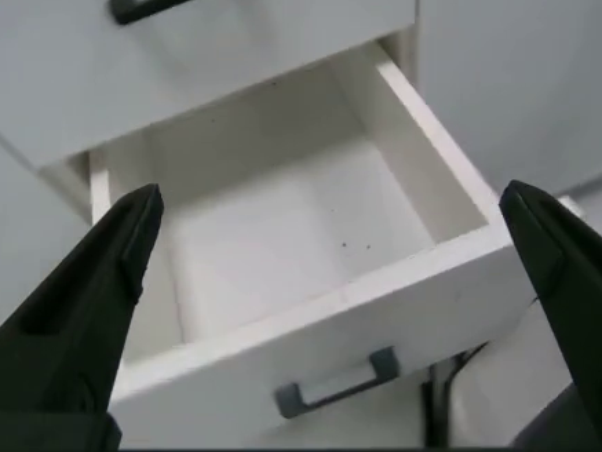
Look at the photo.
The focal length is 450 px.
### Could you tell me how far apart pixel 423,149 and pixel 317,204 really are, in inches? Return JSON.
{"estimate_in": 6.4}

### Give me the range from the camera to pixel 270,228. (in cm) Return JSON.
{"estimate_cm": 53.5}

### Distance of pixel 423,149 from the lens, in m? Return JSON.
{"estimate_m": 0.412}

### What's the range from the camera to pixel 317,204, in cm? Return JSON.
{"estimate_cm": 53.8}

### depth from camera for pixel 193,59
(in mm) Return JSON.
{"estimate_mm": 369}

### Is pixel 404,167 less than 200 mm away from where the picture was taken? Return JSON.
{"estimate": false}

